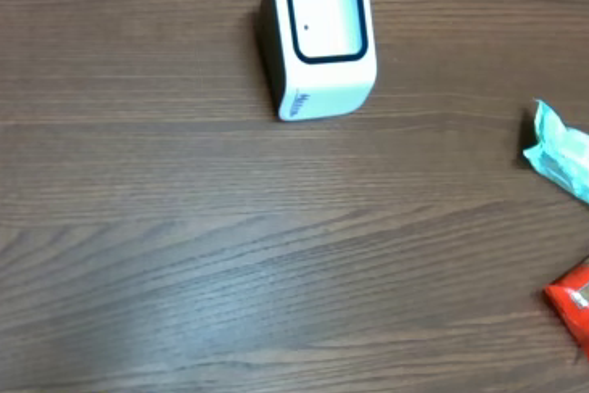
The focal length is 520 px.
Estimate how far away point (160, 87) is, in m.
0.471
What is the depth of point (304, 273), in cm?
47.7
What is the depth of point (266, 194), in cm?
48.1
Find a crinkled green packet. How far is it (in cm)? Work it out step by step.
Position in the image: (572, 157)
Opposite edges: (555, 183), (583, 134)
Span in the image = sqrt((583 - 555)^2 + (183 - 134)^2) = 56 px
Actual span ≈ 6.4 cm
Depth = focal length * actual span / span in the image = 520 * 6.4 / 56 = 59.4 cm
